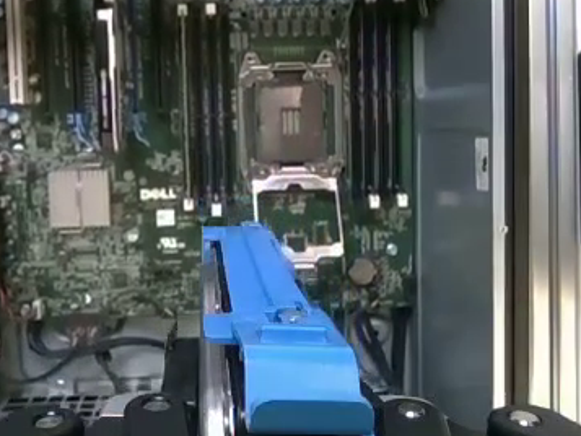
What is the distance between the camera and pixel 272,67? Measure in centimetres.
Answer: Around 46.7 centimetres.
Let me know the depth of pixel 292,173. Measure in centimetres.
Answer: Estimated at 48.0 centimetres.
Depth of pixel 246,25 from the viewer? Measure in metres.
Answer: That's 0.462 metres.
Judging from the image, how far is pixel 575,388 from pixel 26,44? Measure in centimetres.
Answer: Roughly 50.9 centimetres.
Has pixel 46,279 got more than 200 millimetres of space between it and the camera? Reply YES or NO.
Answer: YES
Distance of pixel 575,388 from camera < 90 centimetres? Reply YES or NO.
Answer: YES
